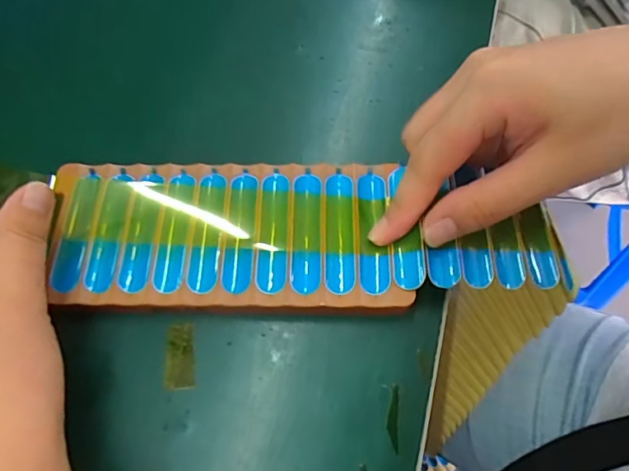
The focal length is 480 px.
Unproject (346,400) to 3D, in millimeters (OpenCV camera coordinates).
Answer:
(14, 71, 208)

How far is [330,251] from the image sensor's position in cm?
22.3

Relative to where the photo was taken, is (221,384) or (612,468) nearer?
(221,384)

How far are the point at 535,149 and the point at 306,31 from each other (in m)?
0.171

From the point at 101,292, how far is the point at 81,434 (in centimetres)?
6.0

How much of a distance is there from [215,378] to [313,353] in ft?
0.147

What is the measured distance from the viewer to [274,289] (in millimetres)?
219

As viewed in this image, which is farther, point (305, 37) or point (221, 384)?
point (305, 37)

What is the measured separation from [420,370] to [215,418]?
0.301 feet

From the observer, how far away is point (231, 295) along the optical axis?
0.217m

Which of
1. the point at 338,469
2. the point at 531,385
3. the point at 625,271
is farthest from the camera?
the point at 625,271

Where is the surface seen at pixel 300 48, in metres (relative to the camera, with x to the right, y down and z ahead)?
(-0.009, -0.115, 0.298)

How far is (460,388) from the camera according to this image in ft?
1.235

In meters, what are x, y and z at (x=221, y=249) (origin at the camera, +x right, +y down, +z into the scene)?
(-0.042, 0.007, 0.220)

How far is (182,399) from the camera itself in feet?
0.692

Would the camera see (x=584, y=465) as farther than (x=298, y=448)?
Yes

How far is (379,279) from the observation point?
0.219 meters

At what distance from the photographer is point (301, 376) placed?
0.214 meters

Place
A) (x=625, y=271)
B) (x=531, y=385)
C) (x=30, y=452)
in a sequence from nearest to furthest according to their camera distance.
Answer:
1. (x=30, y=452)
2. (x=531, y=385)
3. (x=625, y=271)

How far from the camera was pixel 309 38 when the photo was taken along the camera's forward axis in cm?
29.9

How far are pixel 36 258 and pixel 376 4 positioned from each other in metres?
0.251

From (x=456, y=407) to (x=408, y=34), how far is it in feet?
0.936

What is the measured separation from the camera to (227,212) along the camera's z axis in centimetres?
22.4
